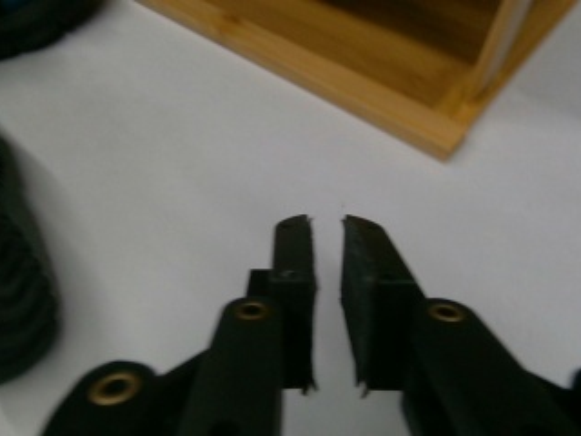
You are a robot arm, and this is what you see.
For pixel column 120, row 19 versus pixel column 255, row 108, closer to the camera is pixel column 255, row 108.
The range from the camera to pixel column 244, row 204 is 18.7 cm.
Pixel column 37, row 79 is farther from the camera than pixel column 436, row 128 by 4.9 cm.
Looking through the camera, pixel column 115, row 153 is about 20.8 cm away.
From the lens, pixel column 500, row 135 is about 20.3 cm away.
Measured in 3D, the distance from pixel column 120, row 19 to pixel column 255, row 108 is 14.1 cm.
